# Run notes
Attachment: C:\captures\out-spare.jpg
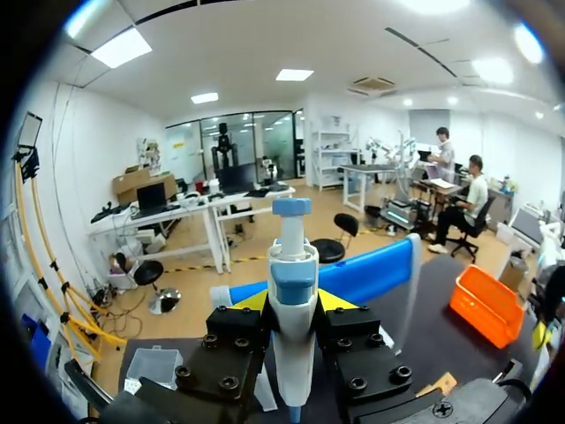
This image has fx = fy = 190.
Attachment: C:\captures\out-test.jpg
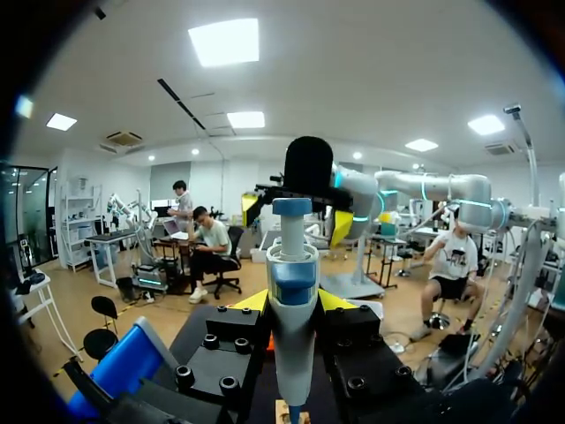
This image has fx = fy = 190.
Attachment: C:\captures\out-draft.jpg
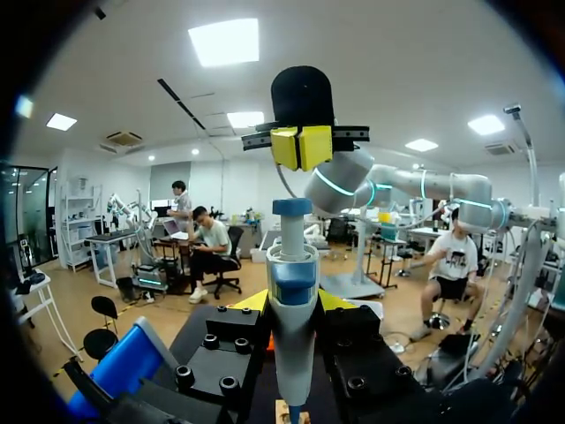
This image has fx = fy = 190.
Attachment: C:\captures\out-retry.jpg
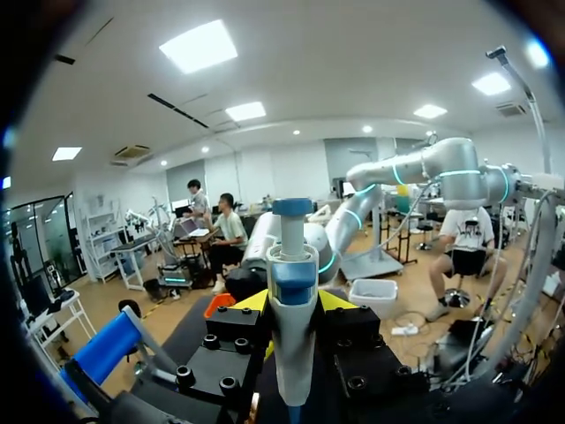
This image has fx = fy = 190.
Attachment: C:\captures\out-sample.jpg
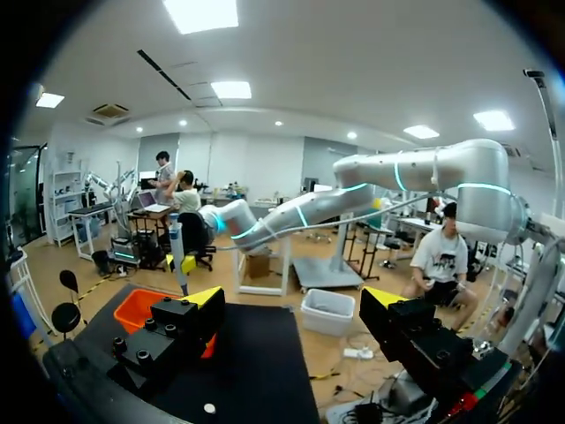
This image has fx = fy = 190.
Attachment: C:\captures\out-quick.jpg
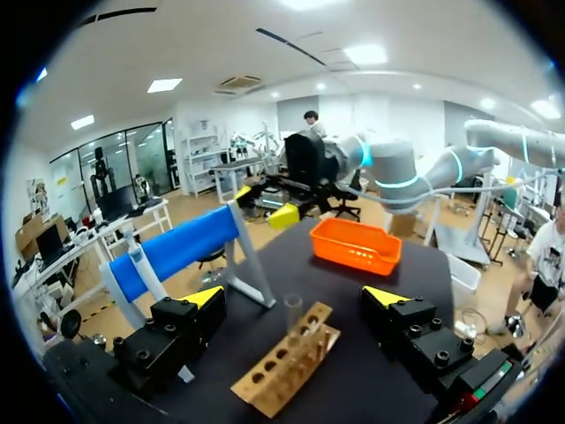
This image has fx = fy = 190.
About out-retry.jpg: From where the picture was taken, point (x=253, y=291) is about 0.3 m away.
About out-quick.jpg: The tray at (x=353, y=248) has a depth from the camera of 0.5 m.
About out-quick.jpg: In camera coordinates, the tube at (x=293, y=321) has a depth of 0.2 m.
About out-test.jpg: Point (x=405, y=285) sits 2.5 m from the camera.
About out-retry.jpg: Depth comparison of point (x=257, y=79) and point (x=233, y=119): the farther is point (x=233, y=119).
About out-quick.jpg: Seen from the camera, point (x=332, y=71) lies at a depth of 2.9 m.
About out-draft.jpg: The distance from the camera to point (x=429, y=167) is 4.4 m.
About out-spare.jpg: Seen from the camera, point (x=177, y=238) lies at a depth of 2.6 m.
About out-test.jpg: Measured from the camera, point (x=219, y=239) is 2.2 m away.
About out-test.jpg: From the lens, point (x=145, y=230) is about 2.1 m away.
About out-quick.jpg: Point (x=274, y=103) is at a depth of 5.8 m.
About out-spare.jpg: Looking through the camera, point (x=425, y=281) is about 0.5 m away.
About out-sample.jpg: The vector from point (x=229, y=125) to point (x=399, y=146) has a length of 4.5 m.
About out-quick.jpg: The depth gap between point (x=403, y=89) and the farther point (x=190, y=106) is 0.5 m.
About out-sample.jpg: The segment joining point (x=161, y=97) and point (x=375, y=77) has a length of 3.4 m.
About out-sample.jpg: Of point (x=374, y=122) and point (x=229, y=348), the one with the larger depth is point (x=374, y=122).
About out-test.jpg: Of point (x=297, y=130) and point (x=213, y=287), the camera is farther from point (x=297, y=130).
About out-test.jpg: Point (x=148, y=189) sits 4.9 m from the camera.
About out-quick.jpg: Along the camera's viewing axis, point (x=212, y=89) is 3.3 m out.
